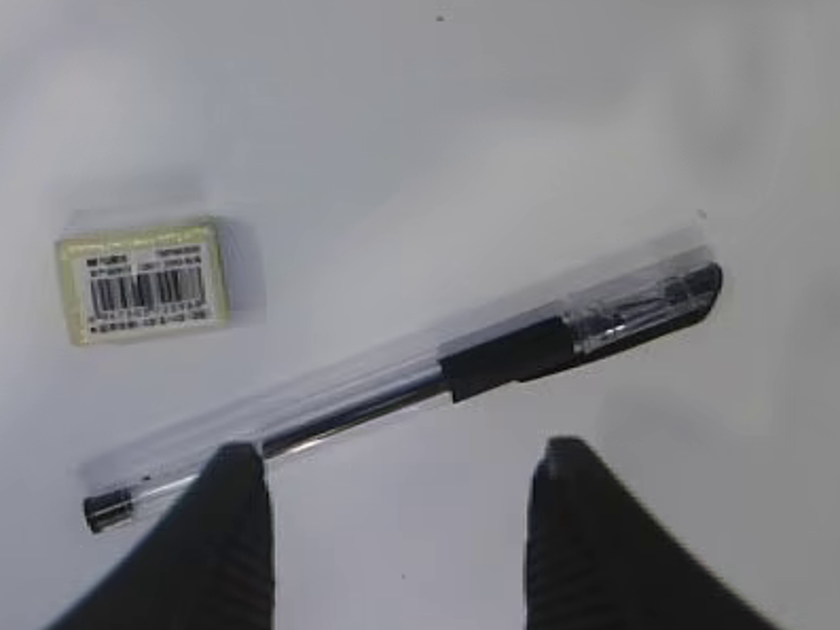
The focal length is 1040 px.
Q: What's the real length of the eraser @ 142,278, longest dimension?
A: 32 millimetres.
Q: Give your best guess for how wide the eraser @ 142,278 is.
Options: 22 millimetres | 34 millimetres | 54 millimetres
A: 22 millimetres
